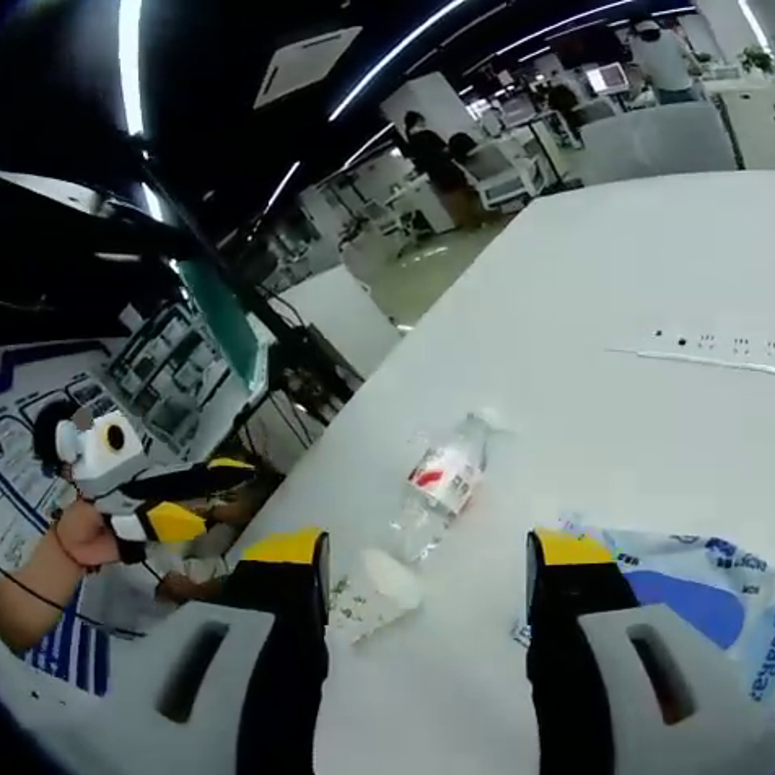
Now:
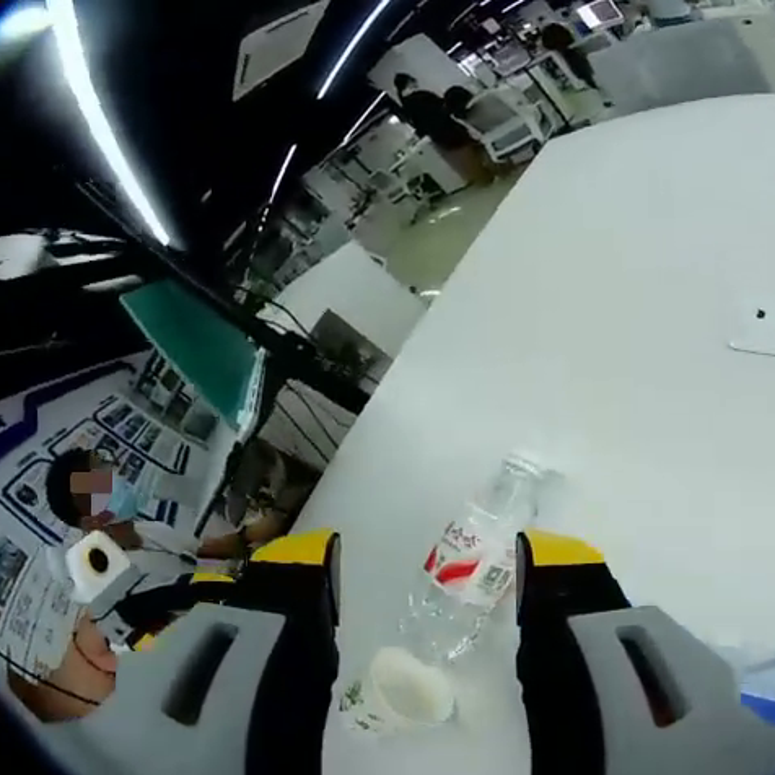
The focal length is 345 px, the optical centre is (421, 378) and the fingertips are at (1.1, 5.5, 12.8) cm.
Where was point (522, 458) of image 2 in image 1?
[482, 414]
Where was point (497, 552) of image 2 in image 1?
[459, 465]
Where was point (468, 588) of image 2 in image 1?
[438, 489]
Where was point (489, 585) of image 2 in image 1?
[454, 488]
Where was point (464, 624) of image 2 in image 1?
[434, 523]
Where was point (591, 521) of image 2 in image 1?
[527, 471]
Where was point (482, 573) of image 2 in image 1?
[449, 479]
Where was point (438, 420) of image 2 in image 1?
[419, 402]
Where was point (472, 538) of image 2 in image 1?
[442, 453]
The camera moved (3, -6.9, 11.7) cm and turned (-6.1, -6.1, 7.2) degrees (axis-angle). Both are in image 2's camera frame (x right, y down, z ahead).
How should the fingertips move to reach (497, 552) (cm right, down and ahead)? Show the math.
Match in image 1: (459, 465)
Lens distortion: too large to triangulate
Estimated depth ~ 19.2 cm
Right of the camera ~ 4.8 cm
Down from the camera ~ 10.9 cm
Offset = (right, down, depth) - fingertips = (4.8, 10.9, 19.2) - (1.1, 5.5, 12.8) = (3.7, 5.4, 6.4) cm
Would closing now pinch that exact spot? no
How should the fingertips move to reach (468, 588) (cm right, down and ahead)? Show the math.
Match in image 1: (438, 489)
Lens distortion: too large to triangulate
Estimated depth ~ 18.5 cm
Right of the camera ~ 2.9 cm
Down from the camera ~ 13.2 cm
Offset = (right, down, depth) - fingertips = (2.9, 13.2, 18.5) - (1.1, 5.5, 12.8) = (1.8, 7.7, 5.7) cm
Would closing now pinch that exact spot? no
